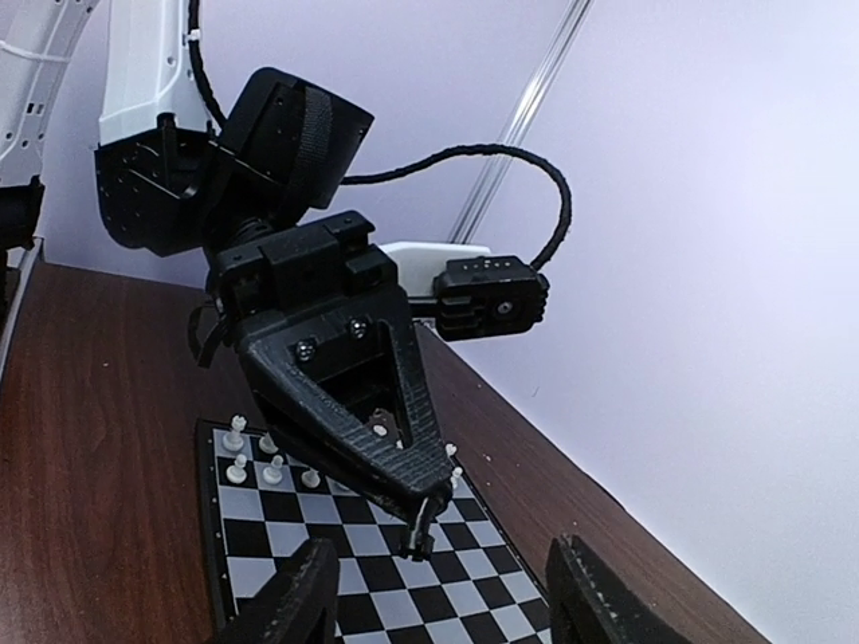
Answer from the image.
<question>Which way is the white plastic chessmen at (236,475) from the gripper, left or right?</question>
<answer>left</answer>
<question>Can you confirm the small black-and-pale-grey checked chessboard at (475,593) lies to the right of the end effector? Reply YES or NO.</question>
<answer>YES</answer>
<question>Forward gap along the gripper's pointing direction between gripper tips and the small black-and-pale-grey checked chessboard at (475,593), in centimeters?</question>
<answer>14.0 cm</answer>
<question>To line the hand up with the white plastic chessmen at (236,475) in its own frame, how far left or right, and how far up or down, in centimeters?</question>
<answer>left: 15.3 cm and down: 14.6 cm</answer>
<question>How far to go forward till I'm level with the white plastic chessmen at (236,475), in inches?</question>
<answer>6.8 in</answer>
